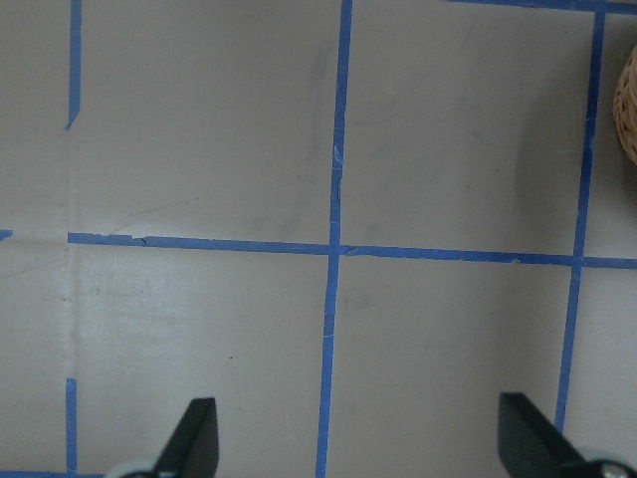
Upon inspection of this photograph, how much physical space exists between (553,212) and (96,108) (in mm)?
439

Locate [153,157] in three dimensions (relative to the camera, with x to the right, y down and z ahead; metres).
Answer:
(-0.157, -0.072, 0.424)

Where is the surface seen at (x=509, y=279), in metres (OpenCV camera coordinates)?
(0.179, 0.042, 0.447)

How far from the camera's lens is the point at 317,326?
0.445 metres

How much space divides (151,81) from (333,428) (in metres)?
0.373

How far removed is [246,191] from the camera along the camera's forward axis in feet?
1.412

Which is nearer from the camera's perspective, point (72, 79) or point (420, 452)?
point (72, 79)

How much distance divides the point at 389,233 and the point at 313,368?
0.152 m

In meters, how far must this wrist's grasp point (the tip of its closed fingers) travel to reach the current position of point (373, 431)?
0.330

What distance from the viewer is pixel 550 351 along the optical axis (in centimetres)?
45.6

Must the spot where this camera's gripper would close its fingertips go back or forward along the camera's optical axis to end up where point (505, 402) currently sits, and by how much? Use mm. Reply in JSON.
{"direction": "back", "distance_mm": 19}

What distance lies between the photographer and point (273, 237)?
17.14 inches

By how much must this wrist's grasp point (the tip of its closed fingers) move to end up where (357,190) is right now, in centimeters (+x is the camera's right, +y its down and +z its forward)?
(2.1, -10.3, 27.4)

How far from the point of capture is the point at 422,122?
42.9cm

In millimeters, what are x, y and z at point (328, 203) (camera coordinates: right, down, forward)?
(4, -30, 434)

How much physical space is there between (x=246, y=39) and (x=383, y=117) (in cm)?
14.3

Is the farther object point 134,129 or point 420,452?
point 420,452

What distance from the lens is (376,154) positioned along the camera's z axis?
1.414ft

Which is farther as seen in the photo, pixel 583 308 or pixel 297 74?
pixel 583 308

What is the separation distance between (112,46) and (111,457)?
0.392 meters

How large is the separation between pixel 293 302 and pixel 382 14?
0.916 ft

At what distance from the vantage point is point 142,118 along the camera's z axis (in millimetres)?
421

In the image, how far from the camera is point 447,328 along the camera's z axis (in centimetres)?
45.0

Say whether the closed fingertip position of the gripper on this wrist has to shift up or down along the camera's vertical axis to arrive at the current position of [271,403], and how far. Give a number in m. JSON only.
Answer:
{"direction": "down", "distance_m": 0.105}

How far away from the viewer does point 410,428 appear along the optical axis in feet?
1.506
